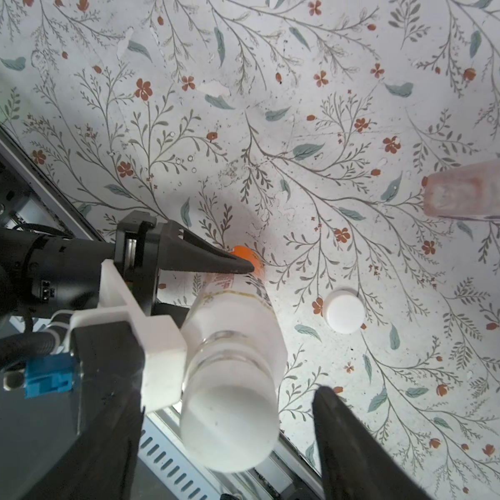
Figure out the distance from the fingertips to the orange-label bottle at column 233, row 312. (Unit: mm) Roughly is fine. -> 52 mm
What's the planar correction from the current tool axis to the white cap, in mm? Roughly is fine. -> left by 1 mm, down by 15 mm
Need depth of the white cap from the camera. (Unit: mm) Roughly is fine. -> 104 mm
